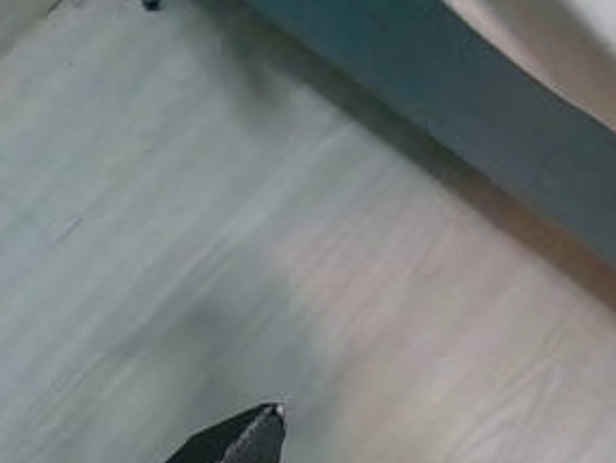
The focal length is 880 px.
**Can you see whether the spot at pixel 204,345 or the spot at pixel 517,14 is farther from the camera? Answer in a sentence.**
The spot at pixel 204,345 sits farther back.

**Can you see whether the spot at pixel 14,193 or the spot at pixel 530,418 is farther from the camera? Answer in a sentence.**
The spot at pixel 14,193 sits farther back.

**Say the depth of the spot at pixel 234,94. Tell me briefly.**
0.772 metres from the camera.

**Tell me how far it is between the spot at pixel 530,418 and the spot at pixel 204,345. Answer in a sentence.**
They're about 0.257 metres apart.

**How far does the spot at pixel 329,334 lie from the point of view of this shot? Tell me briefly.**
Roughly 0.683 metres from the viewpoint.

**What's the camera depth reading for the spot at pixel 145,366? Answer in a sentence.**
The camera is 0.701 metres from the spot at pixel 145,366.

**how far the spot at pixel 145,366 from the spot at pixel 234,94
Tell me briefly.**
About 0.239 metres.

